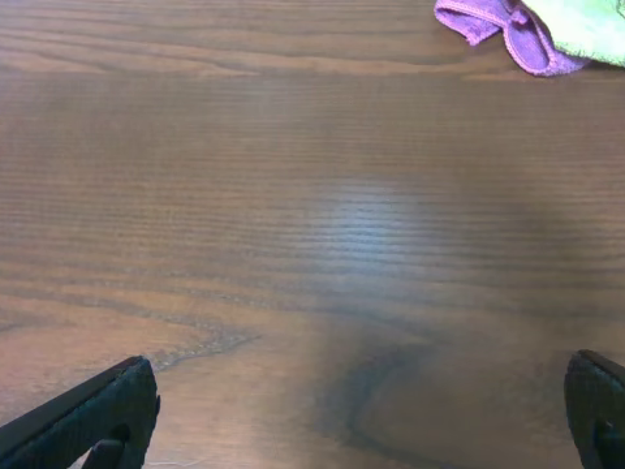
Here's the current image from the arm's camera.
Query: Determine whether the cloth at 478,18 is within 10 cm of the end-effector fingertips.
A: No
B: Yes
Result: A: No
